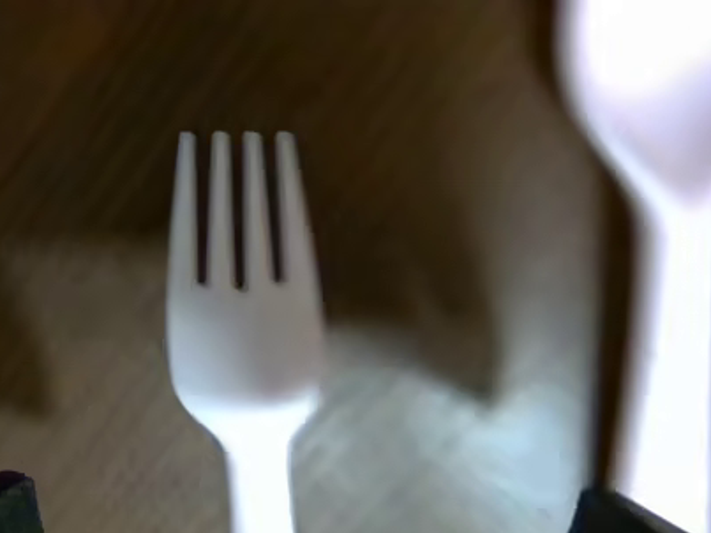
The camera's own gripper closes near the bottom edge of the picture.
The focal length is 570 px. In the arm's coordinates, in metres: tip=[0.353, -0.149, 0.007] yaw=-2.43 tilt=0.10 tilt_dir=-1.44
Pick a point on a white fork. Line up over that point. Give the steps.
White fork: pixel (244, 353)
Going straight down, the gripper lands at: (294, 454)
Error right in the picture ≈ -0.009 m
Error up in the picture ≈ 0.026 m
Picture right, in the arm's axes = (cos(yaw), sin(yaw)) = (cos(-2.43), sin(-2.43)) = (-0.757, -0.653)
Picture up, in the arm's axes = (-sin(yaw), cos(yaw)) = (0.653, -0.757)
Move = error right × picture right + error up × picture up = -0.009 × (-0.757, -0.653) + 0.026 × (0.653, -0.757) = (0.024, -0.014) m
Target = tip + move = (0.353, -0.149) + (0.024, -0.014) = (0.377, -0.163) m
Distance to move = √(0.024² + (-0.014)²) = 0.028 m
Already lined up (within 0.02 m)? 0.028 ≥ 0.02, so no
